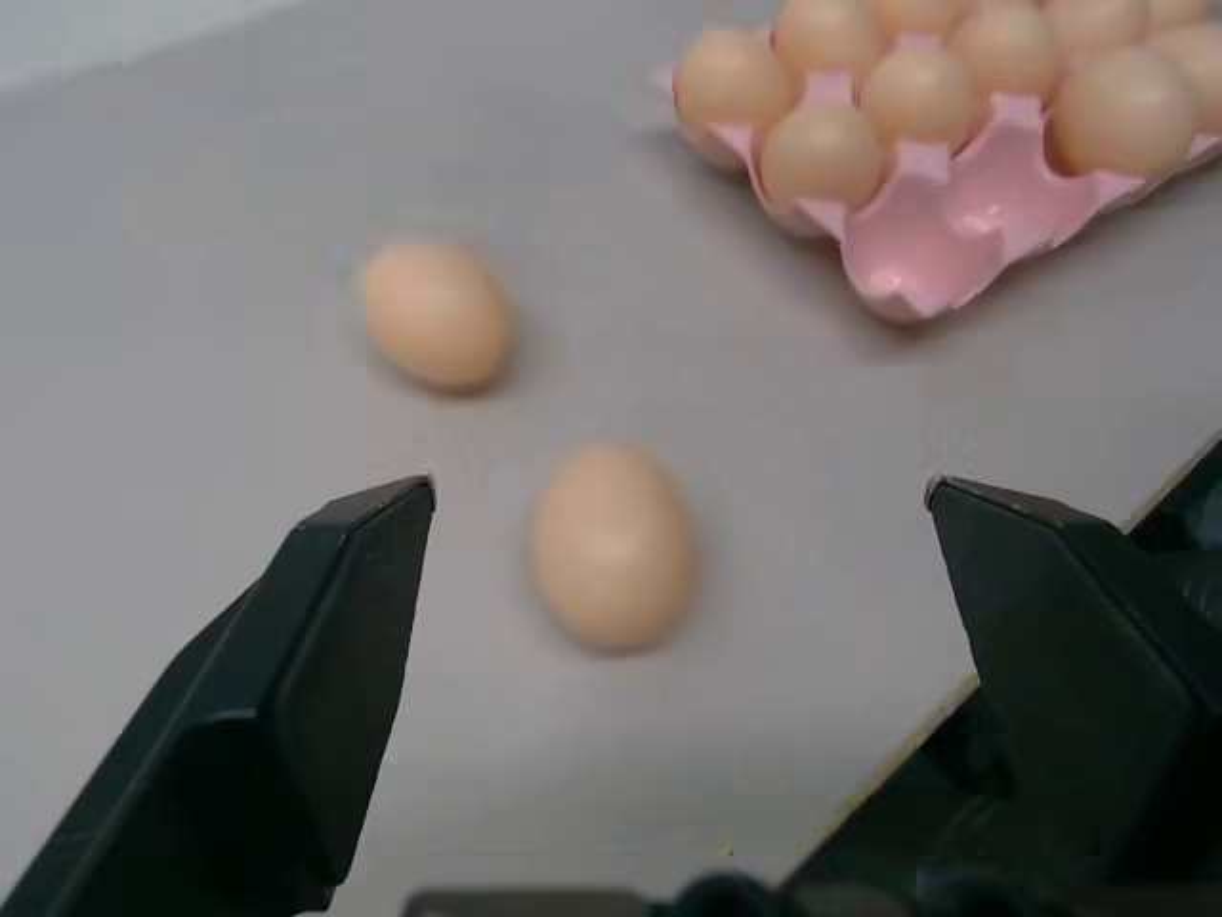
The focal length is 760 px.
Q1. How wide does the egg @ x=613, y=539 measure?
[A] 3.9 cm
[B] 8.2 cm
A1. [A]

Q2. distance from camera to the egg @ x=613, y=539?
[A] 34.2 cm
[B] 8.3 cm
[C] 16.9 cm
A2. [C]

